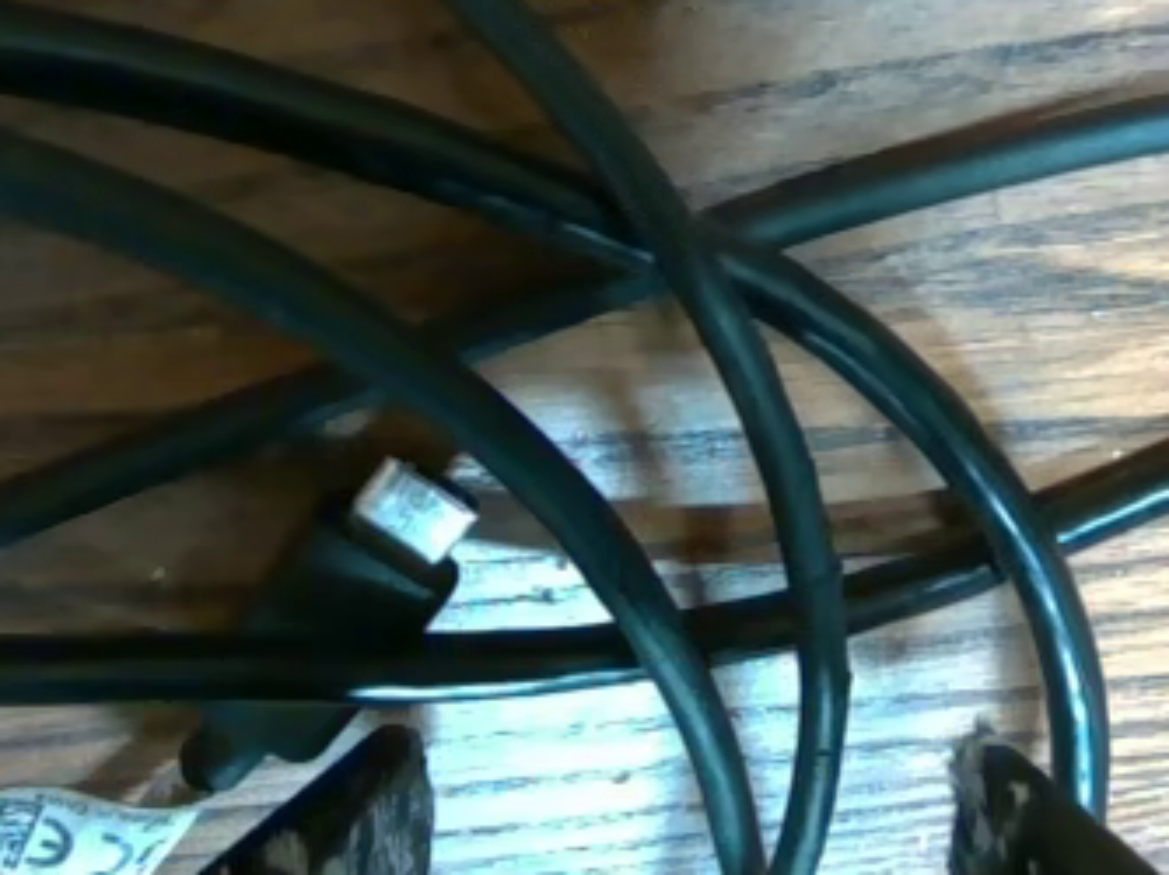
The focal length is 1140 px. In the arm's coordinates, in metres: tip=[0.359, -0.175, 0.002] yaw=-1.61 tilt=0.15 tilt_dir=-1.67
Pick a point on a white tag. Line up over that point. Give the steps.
White tag: pixel (78, 845)
Spot straight below the gripper: (693, 785)
Offset right in the image ≈ -0.049 m
Offset up in the image ≈ -0.001 m
Image right, in the arm's axes = (cos(yaw), sin(yaw)) = (cos(-1.61), sin(-1.61)) = (-0.039, -0.999)
Image up, in the arm's axes = (-sin(yaw), cos(yaw)) = (0.999, -0.039)
Move = offset right × image right + offset up × image up = -0.049 × (-0.039, -0.999) + (-0.001) × (0.999, -0.039) = (0.001, 0.049) m
New position = tip + move = (0.359, -0.175) + (0.001, 0.049) = (0.360, -0.126) m
Length of the move = √(0.001² + 0.049²) = 0.049 m
Already lined up (within 0.02 m)? 0.049 ≥ 0.02, so no
